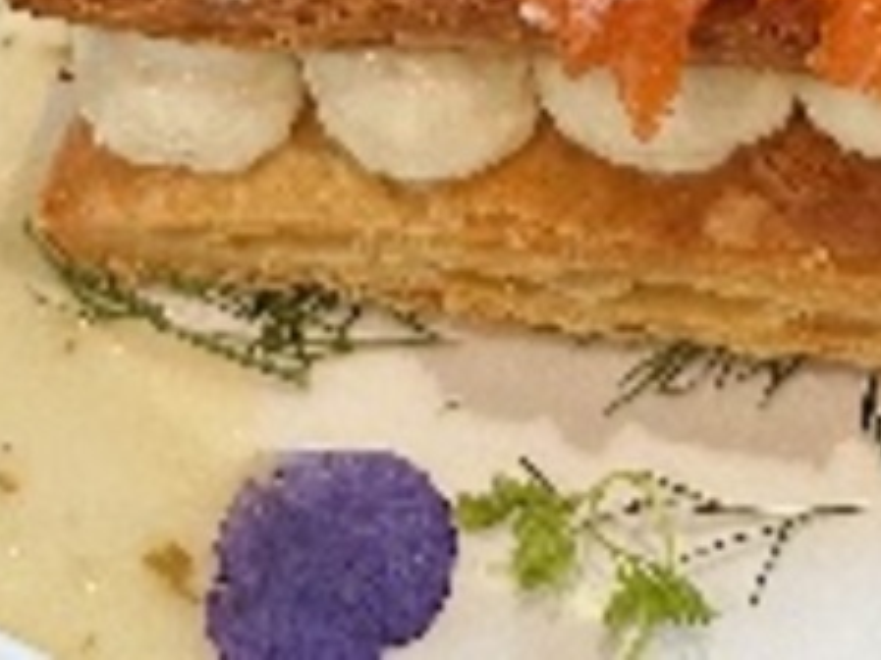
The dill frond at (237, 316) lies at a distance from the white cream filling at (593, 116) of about 3.6 cm.
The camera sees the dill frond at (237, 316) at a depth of 45.2 cm.
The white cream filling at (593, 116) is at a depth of 44.5 cm.
